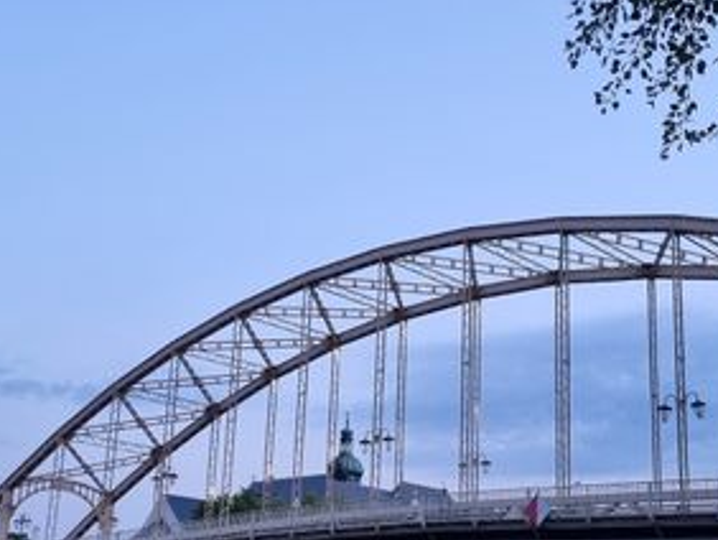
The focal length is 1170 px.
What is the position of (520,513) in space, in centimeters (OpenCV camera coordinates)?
(572, 861, 4071)

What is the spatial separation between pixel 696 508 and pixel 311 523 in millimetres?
17113

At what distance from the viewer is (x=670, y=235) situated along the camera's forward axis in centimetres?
5113

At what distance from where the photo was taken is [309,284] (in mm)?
64122

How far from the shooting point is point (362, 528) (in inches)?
1806

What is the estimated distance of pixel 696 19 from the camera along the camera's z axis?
10.8 meters

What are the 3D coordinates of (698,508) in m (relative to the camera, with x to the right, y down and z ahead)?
(10.99, 7.70, 36.76)

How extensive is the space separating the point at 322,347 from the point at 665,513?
1256 inches

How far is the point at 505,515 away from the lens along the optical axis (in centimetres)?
4118

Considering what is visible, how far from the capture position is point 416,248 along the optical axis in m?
59.1

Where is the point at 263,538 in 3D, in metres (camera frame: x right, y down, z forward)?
(-4.03, 11.45, 49.76)

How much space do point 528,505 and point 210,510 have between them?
35299 millimetres

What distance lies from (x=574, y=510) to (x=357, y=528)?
9.99 metres

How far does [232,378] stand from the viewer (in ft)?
233

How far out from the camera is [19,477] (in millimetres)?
80399

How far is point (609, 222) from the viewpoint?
5264 cm

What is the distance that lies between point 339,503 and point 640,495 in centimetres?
1941
